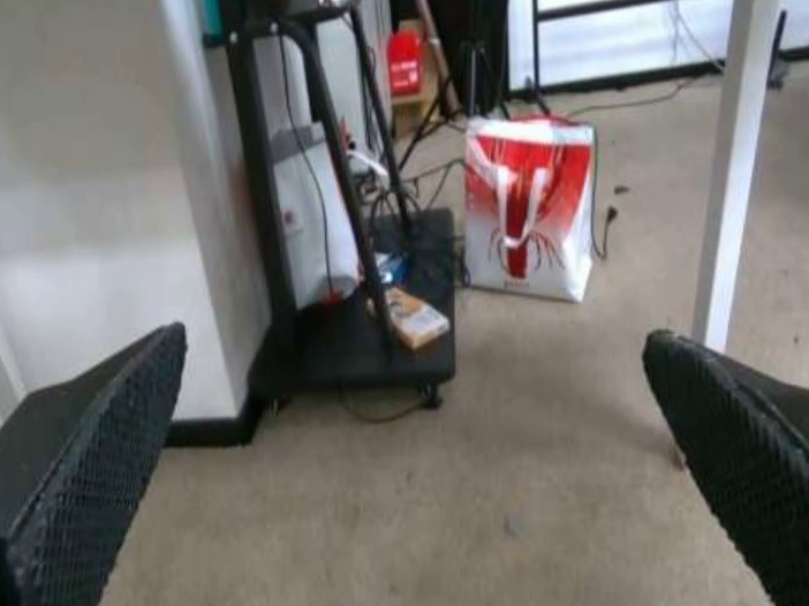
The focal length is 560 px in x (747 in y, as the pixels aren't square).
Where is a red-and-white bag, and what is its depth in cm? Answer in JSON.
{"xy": [530, 167], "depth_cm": 122.3}
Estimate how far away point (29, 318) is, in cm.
104.4
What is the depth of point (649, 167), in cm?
183.3
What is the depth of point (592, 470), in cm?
90.6
